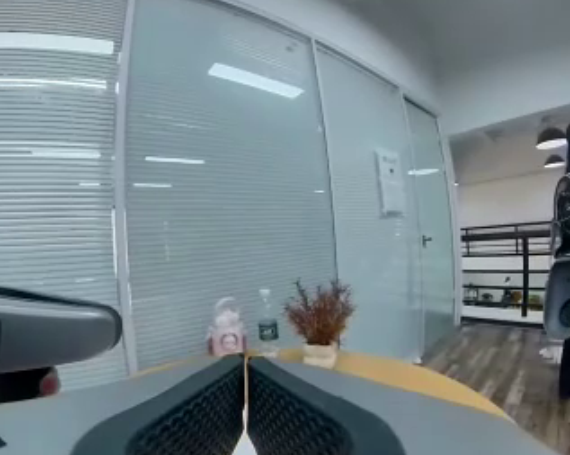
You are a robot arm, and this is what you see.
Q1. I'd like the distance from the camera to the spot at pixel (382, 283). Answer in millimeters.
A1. approximately 1791 millimeters

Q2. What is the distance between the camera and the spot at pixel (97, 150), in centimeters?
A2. approximately 79.7 centimeters

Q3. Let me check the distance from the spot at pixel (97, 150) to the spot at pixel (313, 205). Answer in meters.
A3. approximately 1.026 meters

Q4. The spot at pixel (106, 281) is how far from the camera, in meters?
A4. approximately 0.799 meters

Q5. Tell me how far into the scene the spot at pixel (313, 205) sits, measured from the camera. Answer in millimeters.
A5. approximately 1416 millimeters

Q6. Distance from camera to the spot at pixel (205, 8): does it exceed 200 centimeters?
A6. no

